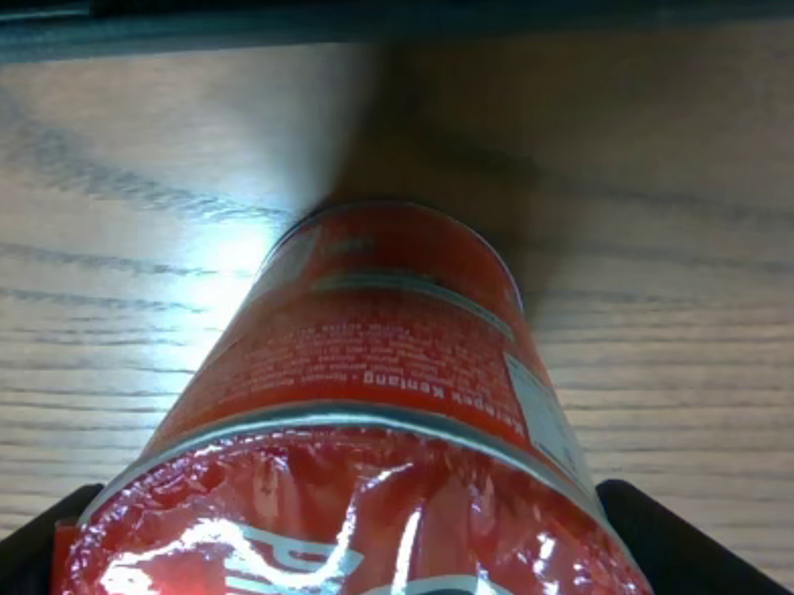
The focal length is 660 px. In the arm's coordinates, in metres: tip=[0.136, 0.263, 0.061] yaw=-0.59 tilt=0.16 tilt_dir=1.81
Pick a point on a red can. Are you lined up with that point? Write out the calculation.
Red can: at (351, 517)
Spot straight below the gripper: (378, 338)
Gap right in the picture ≈ 0.004 m
Gap up in the picture ≈ 0.022 m, after correcting for the viewing angle (in raw pixels, the point is below the landing spot)
Picture right, in the arm's axes = (cos(yaw), sin(yaw)) = (cos(-0.59), sin(-0.59)) = (0.831, -0.556)
Picture up, in the arm's axes = (-sin(yaw), cos(yaw)) = (0.556, 0.831)
Move = gap right × picture right + gap up × picture up = 0.004 × (0.831, -0.556) + 0.022 × (0.556, 0.831) = (0.016, 0.016) m
Goal = tip + move = (0.136, 0.263) + (0.016, 0.016) = (0.152, 0.279) m
Length of the move = √(0.016² + 0.016²) = 0.023 m
Lined up (within 0.02 m)? 0.023 ≥ 0.02, so no
